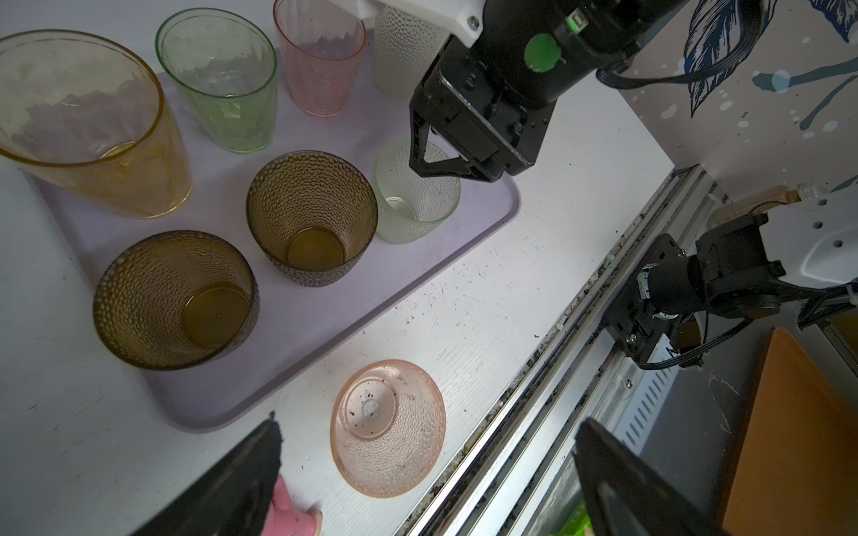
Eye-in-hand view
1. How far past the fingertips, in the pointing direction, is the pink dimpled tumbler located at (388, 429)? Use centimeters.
about 10.9 cm
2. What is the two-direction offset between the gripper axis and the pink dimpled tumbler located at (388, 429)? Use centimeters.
3.2 cm left, 14.7 cm down
